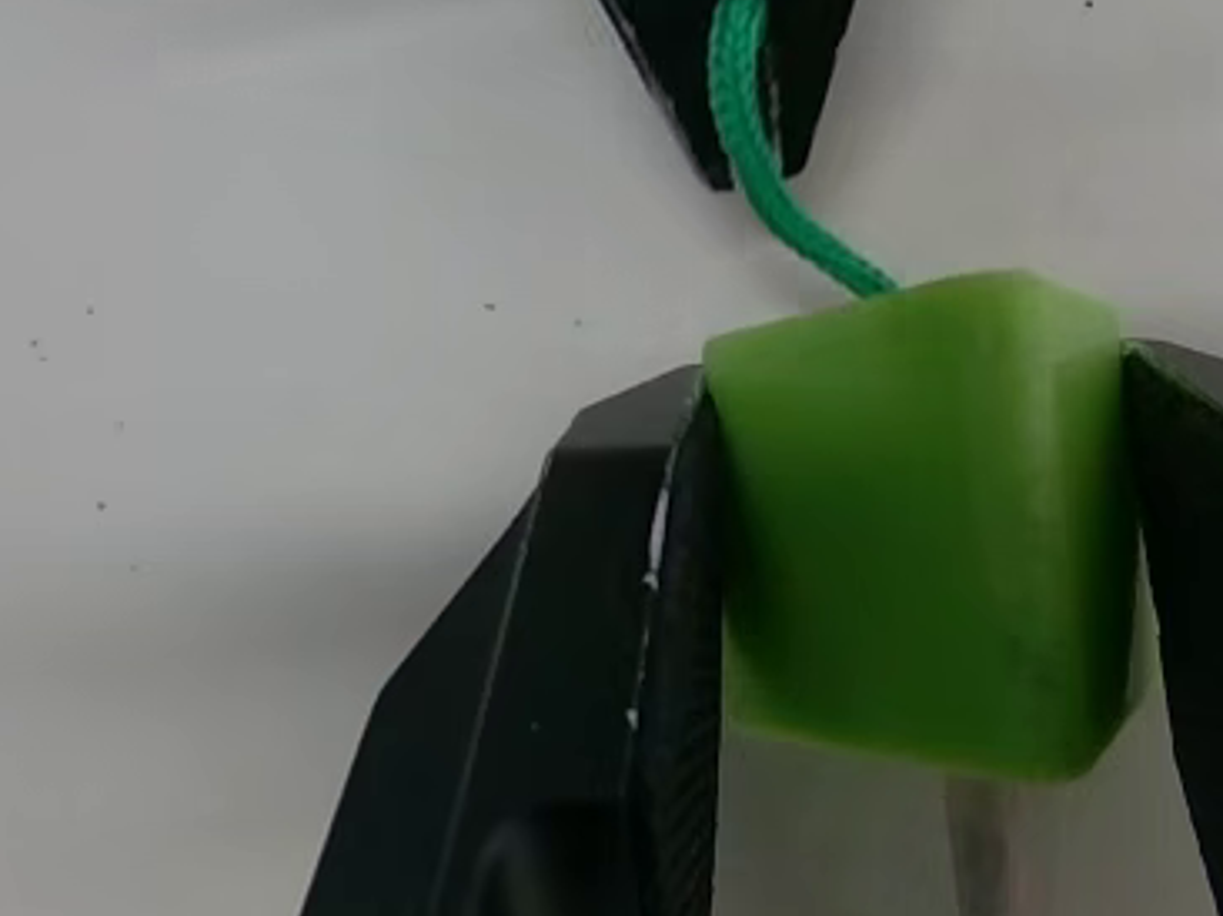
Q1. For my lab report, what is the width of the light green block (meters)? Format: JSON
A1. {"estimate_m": 0.027}

